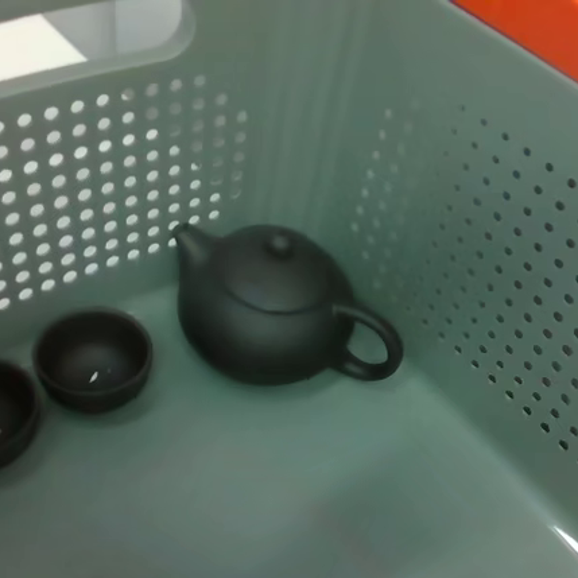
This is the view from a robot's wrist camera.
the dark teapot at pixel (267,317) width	0.083 meters
